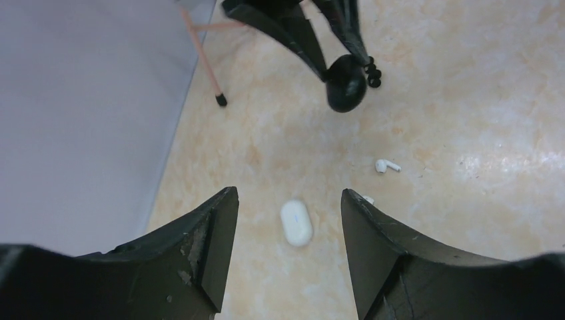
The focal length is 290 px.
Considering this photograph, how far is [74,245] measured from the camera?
516 millimetres

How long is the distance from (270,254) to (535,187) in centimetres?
32.4

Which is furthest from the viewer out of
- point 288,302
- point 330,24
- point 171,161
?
point 171,161

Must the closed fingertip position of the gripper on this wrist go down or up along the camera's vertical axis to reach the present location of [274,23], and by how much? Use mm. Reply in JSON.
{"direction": "up", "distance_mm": 130}

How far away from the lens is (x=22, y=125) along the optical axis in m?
0.467

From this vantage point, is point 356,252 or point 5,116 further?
point 5,116

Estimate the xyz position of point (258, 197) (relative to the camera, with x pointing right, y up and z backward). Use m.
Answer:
(-0.047, -0.060, -0.472)

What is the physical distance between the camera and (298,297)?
1.234 feet

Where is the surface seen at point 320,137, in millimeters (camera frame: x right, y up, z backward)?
(52, 36, -448)

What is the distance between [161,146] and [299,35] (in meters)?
0.530

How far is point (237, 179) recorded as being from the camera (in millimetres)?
511

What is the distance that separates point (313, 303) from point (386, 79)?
0.326 meters

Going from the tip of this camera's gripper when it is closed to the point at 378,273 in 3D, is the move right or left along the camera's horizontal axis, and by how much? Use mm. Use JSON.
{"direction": "right", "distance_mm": 27}

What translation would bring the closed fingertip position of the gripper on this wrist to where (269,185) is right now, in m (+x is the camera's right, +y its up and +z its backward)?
(-0.029, -0.021, -0.319)

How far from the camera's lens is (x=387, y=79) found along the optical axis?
419 mm

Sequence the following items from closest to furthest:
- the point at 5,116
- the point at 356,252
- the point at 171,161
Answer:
1. the point at 356,252
2. the point at 5,116
3. the point at 171,161

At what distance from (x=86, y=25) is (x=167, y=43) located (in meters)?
0.179

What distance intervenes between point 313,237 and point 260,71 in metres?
0.355

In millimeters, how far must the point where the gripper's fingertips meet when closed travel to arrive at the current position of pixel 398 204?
245

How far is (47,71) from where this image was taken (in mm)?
502

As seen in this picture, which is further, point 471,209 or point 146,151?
point 146,151

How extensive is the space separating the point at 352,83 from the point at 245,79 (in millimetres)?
408

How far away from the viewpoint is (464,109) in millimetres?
348

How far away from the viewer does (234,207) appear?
14.4 centimetres

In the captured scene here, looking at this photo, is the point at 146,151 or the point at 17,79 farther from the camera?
the point at 146,151

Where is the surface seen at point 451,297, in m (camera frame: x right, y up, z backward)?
(0.030, -0.025, -0.052)

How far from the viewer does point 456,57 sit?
376 mm
